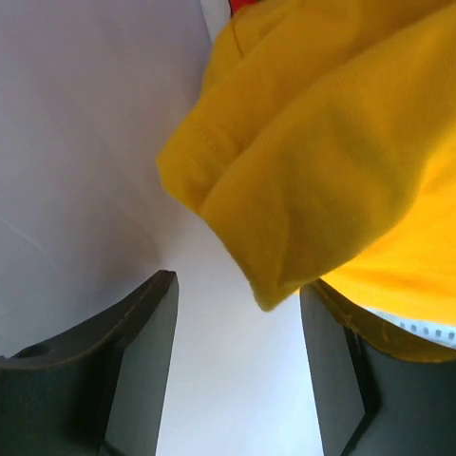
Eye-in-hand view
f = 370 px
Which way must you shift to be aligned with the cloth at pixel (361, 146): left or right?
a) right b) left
a) right
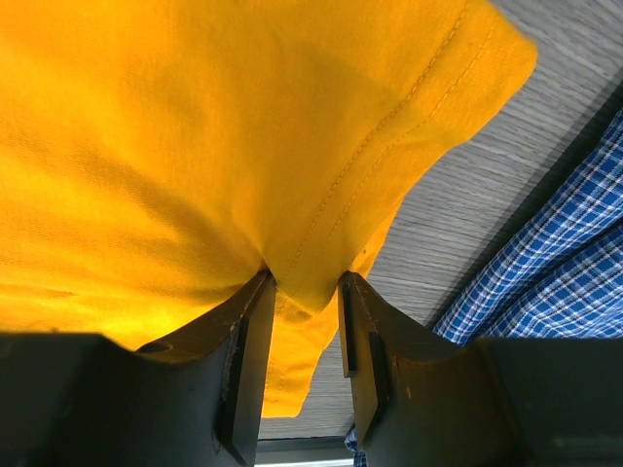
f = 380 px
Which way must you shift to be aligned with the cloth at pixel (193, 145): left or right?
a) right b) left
b) left
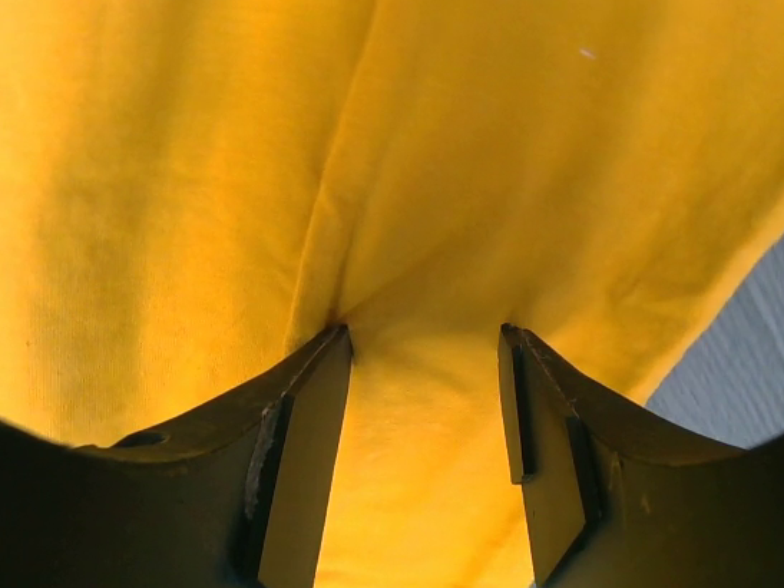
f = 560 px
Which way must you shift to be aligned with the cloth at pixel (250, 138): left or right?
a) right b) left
b) left
